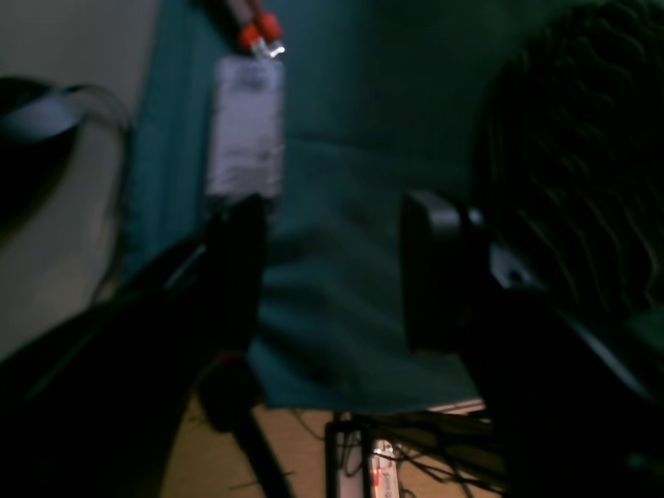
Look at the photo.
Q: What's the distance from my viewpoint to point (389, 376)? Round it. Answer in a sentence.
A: It's about 26 cm away.
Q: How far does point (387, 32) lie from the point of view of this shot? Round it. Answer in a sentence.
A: Point (387, 32) sits about 35 cm away.
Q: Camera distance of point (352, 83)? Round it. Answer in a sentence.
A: Point (352, 83) sits about 32 cm away.
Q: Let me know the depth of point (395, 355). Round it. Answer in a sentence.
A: I'd say 26 cm.
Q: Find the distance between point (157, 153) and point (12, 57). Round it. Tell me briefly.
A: ~13 cm
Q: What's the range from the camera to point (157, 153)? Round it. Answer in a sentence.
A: The depth is 25 cm.
